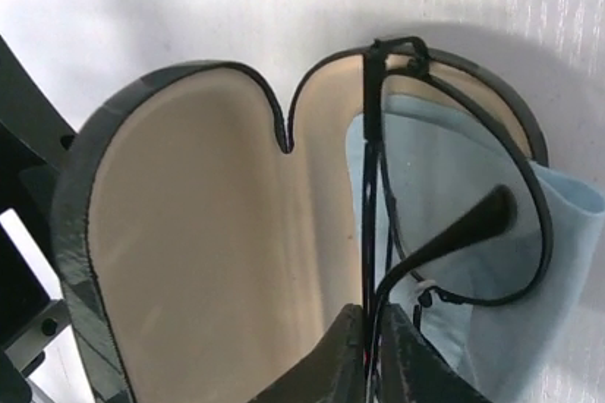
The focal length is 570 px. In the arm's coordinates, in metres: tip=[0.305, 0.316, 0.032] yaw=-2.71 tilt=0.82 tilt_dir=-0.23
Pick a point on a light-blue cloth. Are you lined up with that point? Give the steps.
Light-blue cloth: at (498, 346)
Spot straight below the gripper: (422, 285)
Error right in the picture ≈ 0.038 m
Error up in the picture ≈ 0.008 m (as if seen from straight overhead; perspective puts the point's pixel below the landing spot)
Picture right, in the arm's axes = (cos(yaw), sin(yaw)) = (cos(-2.71), sin(-2.71)) = (-0.908, -0.418)
Picture up, in the arm's axes = (-sin(yaw), cos(yaw)) = (0.418, -0.908)
Move = error right × picture right + error up × picture up = 0.038 × (-0.908, -0.418) + 0.008 × (0.418, -0.908) = (-0.031, -0.023) m
Target = tip + move = (0.305, 0.316) + (-0.031, -0.023) = (0.274, 0.293) m
Length of the move = √((-0.031)² + (-0.023)²) = 0.039 m
Lined up (within 0.02 m)? 0.039 ≥ 0.02, so no
